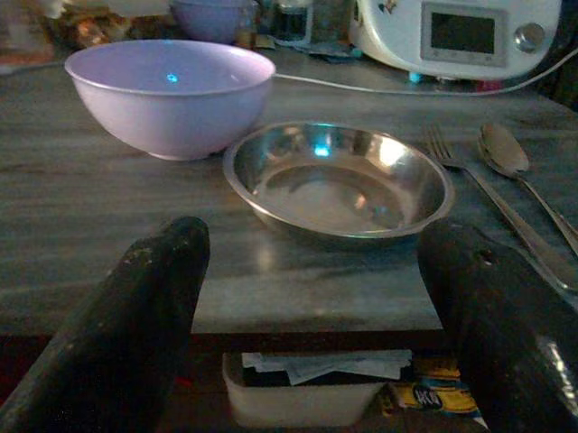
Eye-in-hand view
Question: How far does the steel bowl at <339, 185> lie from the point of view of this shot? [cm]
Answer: Somewhere near 25.9 centimetres.

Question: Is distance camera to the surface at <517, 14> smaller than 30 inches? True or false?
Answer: true

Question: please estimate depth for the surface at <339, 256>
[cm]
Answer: Roughly 20.5 centimetres.

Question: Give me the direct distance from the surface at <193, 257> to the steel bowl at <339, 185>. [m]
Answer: About 0.184 metres.

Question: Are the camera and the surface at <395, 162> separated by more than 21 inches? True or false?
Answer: false

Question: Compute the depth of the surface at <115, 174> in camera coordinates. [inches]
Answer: Estimated at 9.9 inches.

